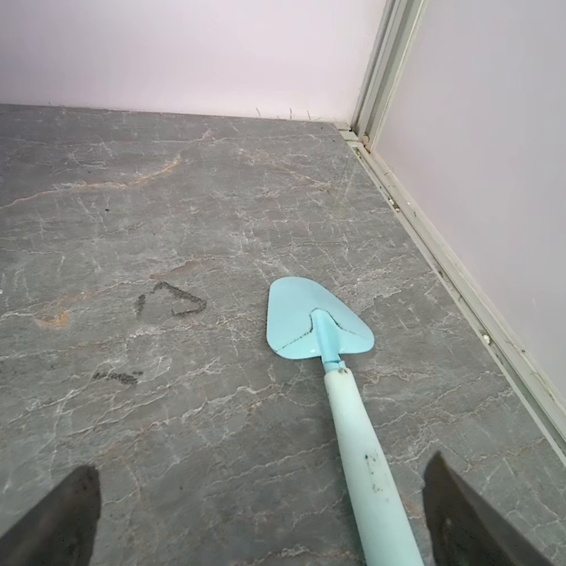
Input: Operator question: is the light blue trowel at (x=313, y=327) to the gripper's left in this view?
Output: no
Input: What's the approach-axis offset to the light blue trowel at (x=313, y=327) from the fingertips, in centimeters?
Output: 14 centimeters
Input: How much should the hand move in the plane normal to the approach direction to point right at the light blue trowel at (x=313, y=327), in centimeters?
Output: right by 4 centimeters and down by 5 centimeters
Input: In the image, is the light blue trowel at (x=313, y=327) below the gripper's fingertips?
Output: no
